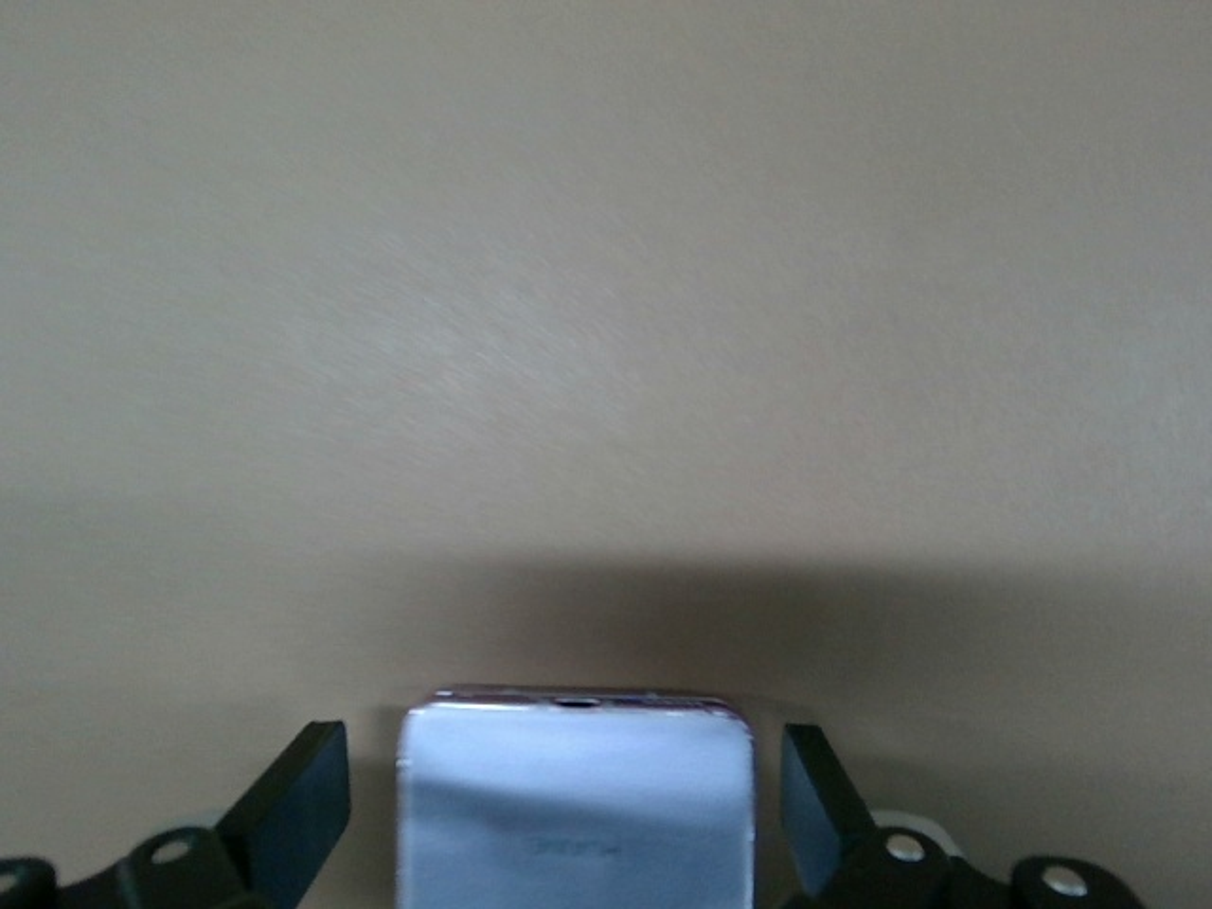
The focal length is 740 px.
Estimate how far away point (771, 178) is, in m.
0.169
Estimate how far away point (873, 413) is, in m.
0.168
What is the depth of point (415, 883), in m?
0.143
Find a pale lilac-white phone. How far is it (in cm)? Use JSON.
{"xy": [550, 800], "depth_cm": 14.2}
